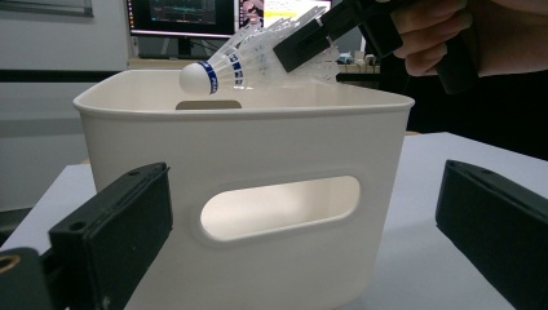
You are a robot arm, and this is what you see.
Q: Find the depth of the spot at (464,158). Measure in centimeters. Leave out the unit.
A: 51.9
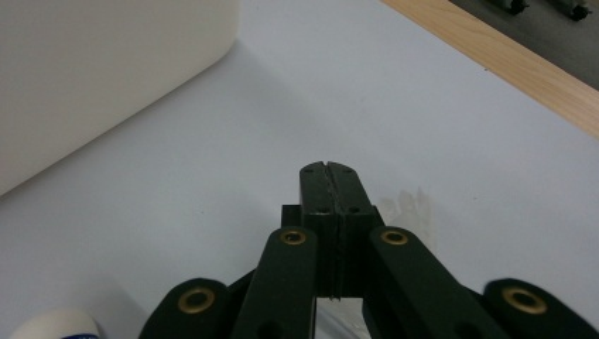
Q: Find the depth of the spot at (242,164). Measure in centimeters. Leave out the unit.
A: 16.0
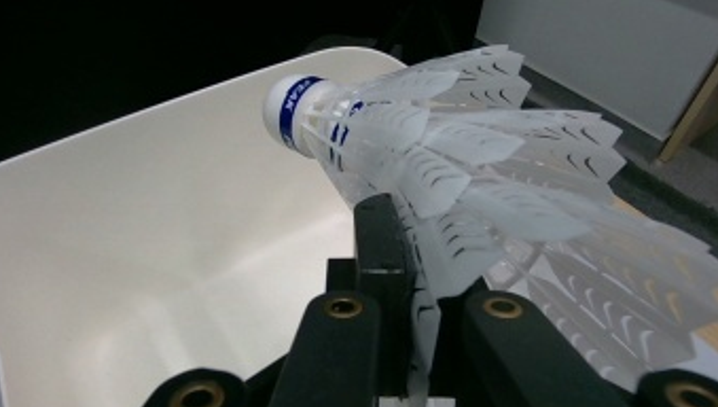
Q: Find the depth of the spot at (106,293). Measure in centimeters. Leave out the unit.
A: 29.5
